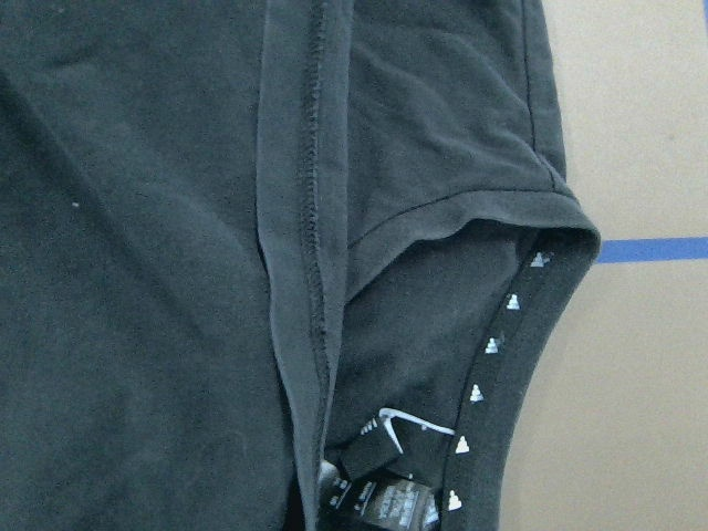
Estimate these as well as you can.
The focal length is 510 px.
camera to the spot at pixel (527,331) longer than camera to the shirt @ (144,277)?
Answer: Yes.
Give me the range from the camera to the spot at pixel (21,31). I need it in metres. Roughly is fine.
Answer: 0.17 metres.
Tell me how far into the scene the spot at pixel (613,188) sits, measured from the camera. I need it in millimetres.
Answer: 230 millimetres.
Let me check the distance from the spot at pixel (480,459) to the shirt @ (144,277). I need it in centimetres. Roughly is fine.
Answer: 14 centimetres.
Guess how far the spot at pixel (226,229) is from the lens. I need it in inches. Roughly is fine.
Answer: 7 inches.
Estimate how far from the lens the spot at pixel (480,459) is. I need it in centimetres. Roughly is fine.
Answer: 19 centimetres.
